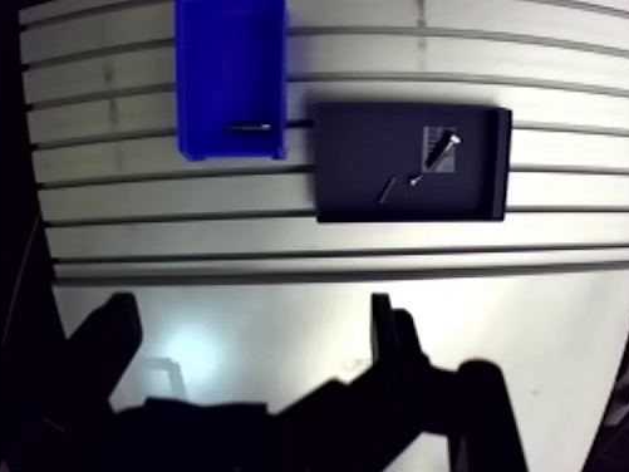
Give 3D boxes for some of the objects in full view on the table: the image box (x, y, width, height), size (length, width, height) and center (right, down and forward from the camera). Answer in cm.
- black tray: [311, 103, 201, 119]; [20.9, 12.9, 2.5]; [10.4, -7.8, 50.4] cm

